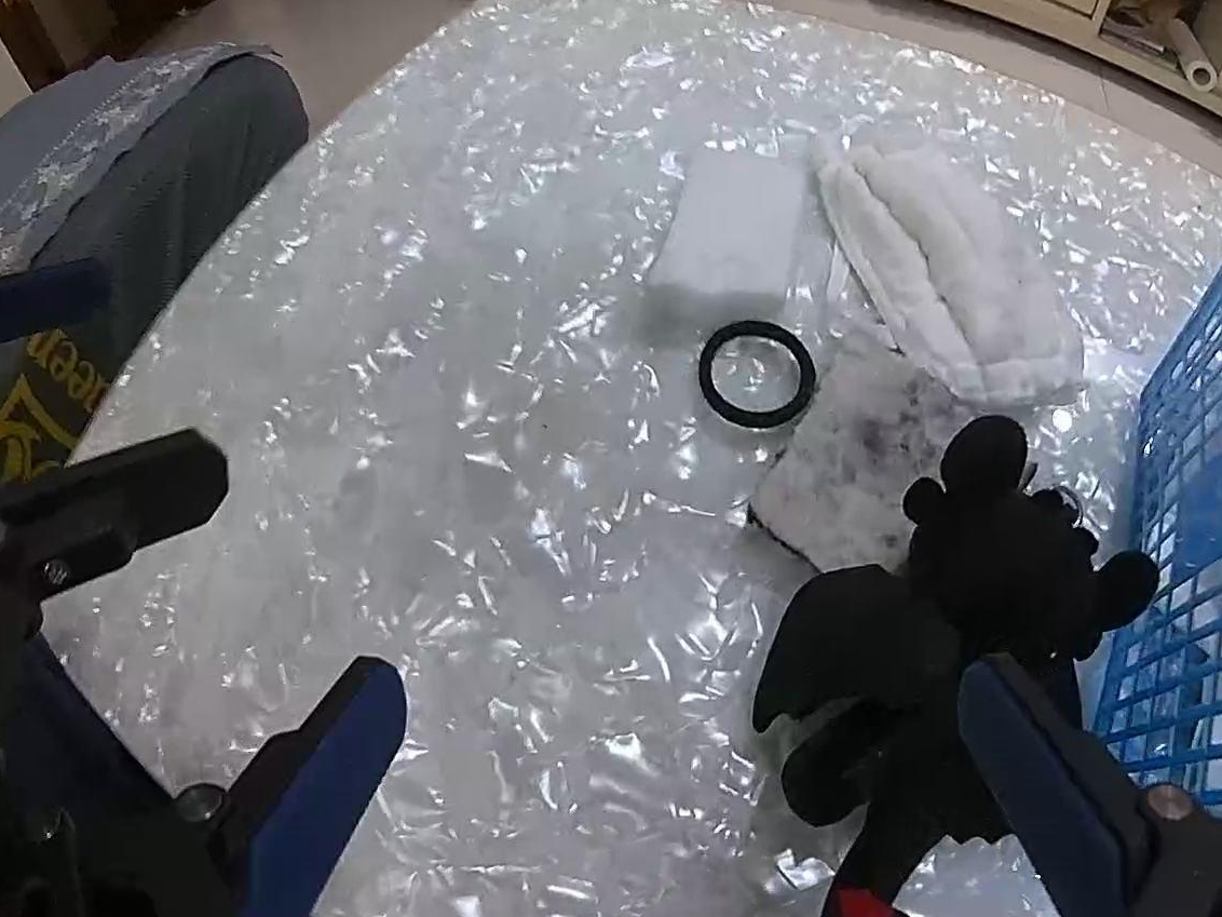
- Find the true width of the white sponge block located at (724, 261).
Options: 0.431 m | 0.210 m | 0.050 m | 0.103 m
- 0.050 m
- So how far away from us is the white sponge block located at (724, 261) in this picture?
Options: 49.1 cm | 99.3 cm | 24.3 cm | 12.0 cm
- 24.3 cm
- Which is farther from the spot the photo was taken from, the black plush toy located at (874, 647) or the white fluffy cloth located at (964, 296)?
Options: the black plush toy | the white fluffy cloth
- the white fluffy cloth
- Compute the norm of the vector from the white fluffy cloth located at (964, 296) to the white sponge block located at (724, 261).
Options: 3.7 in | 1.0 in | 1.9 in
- 3.7 in
